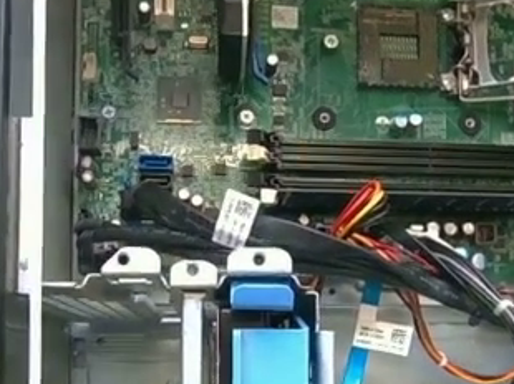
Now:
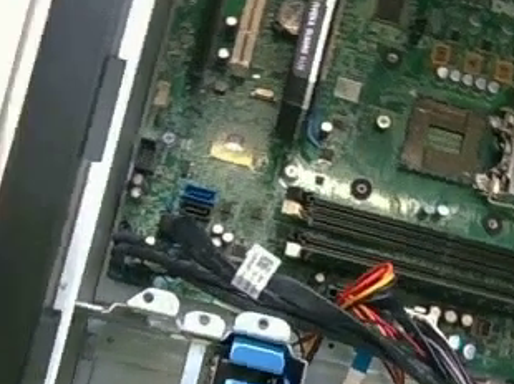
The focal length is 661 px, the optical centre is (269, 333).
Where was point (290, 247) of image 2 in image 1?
[265, 193]
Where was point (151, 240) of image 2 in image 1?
[116, 222]
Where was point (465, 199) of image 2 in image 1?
[435, 103]
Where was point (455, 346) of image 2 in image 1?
[464, 256]
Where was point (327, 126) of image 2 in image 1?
[273, 59]
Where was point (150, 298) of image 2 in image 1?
[125, 259]
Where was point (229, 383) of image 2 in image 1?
[237, 333]
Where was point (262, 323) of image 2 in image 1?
[258, 258]
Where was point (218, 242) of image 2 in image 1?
[187, 206]
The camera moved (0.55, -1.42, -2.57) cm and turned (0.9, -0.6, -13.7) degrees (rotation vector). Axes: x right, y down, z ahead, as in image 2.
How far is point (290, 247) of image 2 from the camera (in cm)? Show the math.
In image 1: (265, 193)
Lens distortion: small
With the camera's turn undone = (265, 193) rotated by (-0.9, 0.6, 13.7) degrees = (304, 208)
Parallax in y = 208 - 247 = -39 px
Pixels from centre = 208 - 333 = -125 px
Depth = (focal length * move down - pixels from centre * move ahead) / parallax = (661 * (-1.42) - (-125) * (-2.57)) / (-39) = (-938.62 - 321.25) / (-39) = -1259.87 / (-39) = 32.3 cm
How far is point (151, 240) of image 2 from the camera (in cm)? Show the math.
In image 1: (116, 222)
Lens distortion: small
With the camera's turn undone = (116, 222) rotated by (-0.9, 0.6, 13.7) degrees = (153, 201)
Parallax in y = 201 - 240 = -39 px
Pixels from centre = 201 - 333 = -132 px
Depth = (focal length * move down - pixels from centre * move ahead) / parallax = (661 * (-1.42) - (-132) * (-2.57)) / (-39) = (-938.62 - 339.24) / (-39) = -1277.86 / (-39) = 32.8 cm
